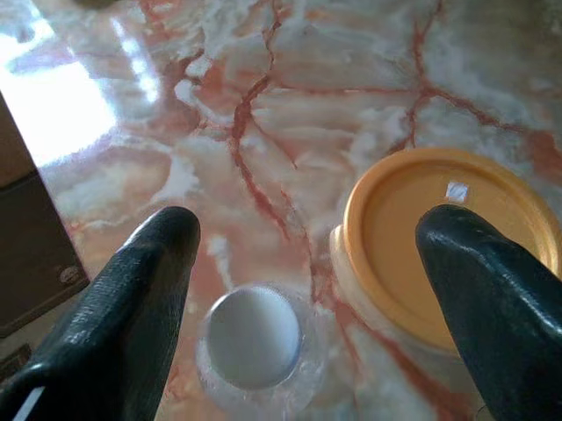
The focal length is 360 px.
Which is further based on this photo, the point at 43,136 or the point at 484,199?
the point at 43,136

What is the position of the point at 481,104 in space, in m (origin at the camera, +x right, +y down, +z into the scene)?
(0.183, -0.097, 0.329)

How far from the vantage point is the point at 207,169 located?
291 millimetres

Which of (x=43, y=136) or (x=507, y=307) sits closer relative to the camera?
(x=507, y=307)

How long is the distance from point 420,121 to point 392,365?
0.680ft

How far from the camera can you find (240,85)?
0.34 metres

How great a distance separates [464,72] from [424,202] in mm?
206

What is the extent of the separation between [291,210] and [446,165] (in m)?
0.11

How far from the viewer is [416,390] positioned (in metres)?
0.21

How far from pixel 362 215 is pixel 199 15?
12.34 inches

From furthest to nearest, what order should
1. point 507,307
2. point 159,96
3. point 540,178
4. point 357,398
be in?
point 159,96 > point 540,178 > point 357,398 > point 507,307

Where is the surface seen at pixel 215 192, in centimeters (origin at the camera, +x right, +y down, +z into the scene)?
(-5.4, -1.3, 28.0)

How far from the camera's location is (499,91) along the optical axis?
338 millimetres

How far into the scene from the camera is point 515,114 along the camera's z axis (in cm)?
32.4

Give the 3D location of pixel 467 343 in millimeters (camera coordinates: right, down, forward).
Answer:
(40, 29, 78)

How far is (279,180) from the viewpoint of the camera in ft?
0.94

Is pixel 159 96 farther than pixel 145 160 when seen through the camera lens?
Yes

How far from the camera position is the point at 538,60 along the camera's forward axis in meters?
0.36

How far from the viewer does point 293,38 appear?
37.2 centimetres

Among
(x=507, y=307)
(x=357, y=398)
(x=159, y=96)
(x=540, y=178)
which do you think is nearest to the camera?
(x=507, y=307)

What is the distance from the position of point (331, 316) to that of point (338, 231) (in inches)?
2.50

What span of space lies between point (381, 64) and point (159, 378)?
1.164 ft

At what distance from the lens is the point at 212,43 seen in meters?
0.37
